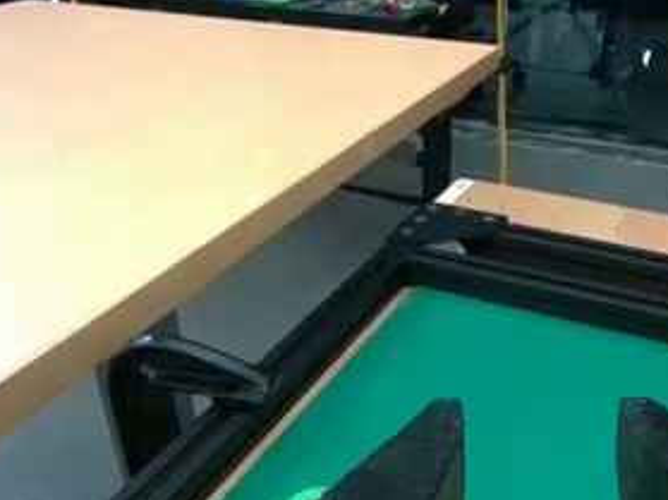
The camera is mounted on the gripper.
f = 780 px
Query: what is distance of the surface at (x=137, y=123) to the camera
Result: 68.4 cm.
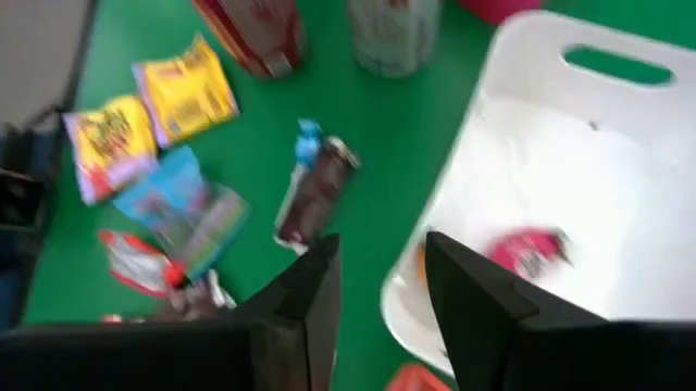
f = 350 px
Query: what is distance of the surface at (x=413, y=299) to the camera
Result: 22.9 cm.
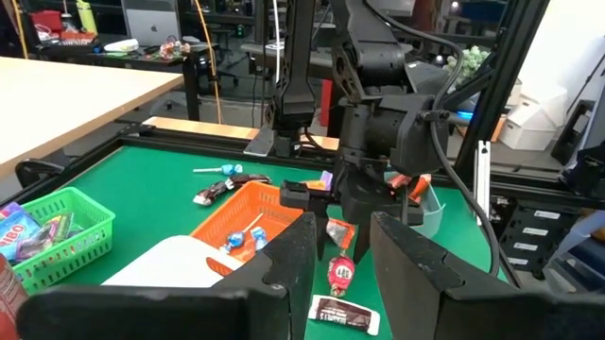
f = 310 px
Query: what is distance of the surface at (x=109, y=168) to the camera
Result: 58.6 cm.
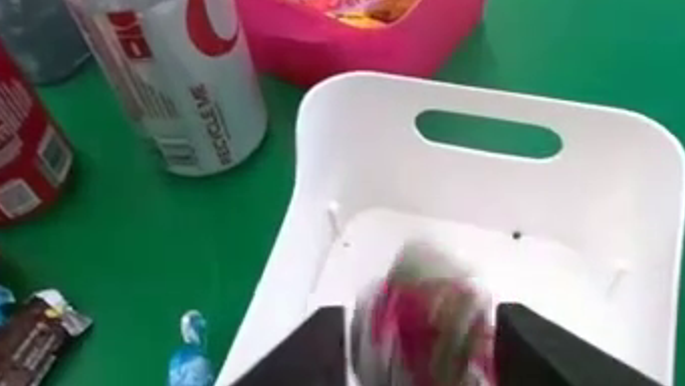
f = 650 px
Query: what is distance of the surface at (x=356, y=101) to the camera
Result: 25.7 cm.
